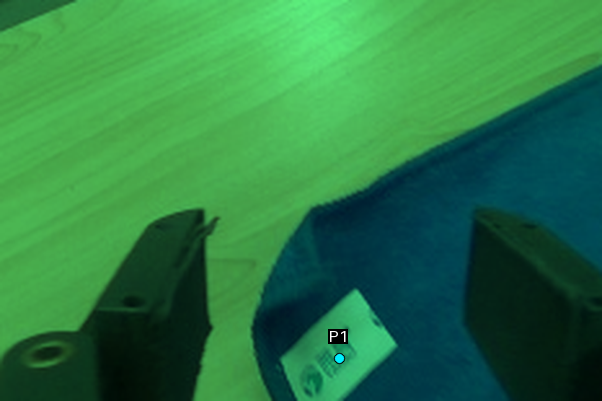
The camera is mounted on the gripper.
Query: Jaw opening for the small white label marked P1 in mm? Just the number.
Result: 21
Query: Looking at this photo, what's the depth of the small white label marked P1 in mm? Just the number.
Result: 156
